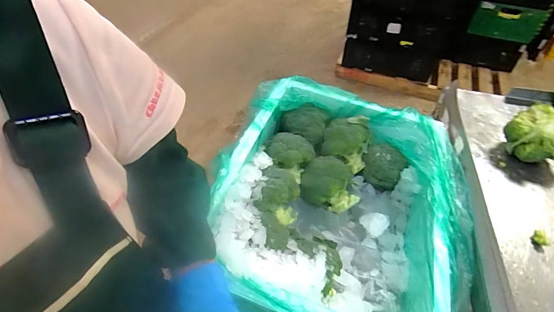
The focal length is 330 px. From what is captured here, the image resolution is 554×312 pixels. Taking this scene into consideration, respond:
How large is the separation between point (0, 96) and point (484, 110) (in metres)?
0.860

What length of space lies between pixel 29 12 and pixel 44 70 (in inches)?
1.19

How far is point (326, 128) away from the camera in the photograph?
0.784 m

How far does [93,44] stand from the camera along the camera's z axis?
217mm

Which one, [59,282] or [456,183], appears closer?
[59,282]

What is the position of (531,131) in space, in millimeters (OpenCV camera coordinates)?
(475, -46, 612)

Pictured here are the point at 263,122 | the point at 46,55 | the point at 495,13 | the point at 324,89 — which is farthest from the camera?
the point at 495,13

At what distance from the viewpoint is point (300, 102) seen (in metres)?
0.762

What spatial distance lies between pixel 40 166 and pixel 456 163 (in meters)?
0.672

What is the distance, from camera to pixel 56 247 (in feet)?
0.694

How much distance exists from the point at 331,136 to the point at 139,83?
567 mm

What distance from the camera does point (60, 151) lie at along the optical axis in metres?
0.202

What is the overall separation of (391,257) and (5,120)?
0.630 m

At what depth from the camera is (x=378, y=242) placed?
0.686 metres

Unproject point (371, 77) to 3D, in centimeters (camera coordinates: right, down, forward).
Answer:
(57.9, -48.1, 202.2)

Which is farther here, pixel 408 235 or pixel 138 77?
pixel 408 235

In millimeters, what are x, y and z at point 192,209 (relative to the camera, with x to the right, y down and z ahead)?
(-106, 67, 413)

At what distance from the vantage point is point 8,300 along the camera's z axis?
0.647 feet

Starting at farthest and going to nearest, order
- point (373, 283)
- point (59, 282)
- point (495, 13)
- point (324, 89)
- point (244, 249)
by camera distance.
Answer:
point (495, 13)
point (324, 89)
point (373, 283)
point (244, 249)
point (59, 282)

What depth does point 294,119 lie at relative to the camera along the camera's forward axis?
2.525 ft

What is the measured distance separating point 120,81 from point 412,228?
617 mm

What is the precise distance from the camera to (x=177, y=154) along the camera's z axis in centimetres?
39.3

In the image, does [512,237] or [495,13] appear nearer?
[512,237]
